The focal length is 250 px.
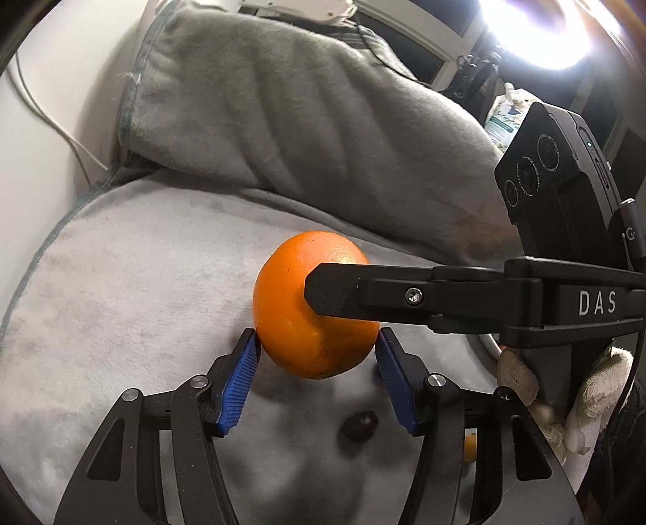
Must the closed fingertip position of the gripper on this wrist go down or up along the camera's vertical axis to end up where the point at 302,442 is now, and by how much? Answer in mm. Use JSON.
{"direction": "down", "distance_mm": 69}

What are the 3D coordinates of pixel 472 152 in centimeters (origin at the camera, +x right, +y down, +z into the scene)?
(17.4, -13.0, 21.9)

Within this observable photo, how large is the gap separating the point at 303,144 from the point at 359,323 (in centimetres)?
18.9

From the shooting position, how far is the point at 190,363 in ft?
0.415

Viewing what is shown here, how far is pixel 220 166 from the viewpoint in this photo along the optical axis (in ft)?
0.726

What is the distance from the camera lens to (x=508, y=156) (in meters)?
0.108

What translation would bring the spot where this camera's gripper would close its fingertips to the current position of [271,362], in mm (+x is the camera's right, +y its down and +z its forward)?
(-30, 27, 22)

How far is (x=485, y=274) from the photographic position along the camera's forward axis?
2.18 inches

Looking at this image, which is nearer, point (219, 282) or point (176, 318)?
point (176, 318)

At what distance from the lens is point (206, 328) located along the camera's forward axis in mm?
147

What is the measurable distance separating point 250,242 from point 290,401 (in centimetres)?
13.7

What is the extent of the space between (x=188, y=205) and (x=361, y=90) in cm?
19.6

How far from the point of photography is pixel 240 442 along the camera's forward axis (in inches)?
4.25

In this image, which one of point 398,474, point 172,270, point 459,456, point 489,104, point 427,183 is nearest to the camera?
point 459,456

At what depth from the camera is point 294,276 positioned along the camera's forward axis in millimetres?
102

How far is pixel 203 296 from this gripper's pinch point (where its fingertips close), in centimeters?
8.7

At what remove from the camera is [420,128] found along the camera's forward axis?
202 mm

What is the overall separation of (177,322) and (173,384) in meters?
0.042

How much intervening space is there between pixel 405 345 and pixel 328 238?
0.146 meters

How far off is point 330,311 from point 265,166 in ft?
0.661

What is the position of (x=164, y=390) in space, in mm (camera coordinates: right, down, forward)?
(-86, 69, 107)

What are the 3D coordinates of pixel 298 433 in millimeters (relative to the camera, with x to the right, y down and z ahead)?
(-12, 99, 125)

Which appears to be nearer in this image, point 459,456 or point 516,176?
point 459,456

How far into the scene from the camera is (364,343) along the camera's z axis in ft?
0.330

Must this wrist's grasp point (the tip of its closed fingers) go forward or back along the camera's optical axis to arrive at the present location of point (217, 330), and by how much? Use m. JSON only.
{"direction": "forward", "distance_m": 0.019}

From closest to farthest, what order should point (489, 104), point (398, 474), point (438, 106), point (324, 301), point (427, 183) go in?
point (324, 301)
point (398, 474)
point (438, 106)
point (427, 183)
point (489, 104)
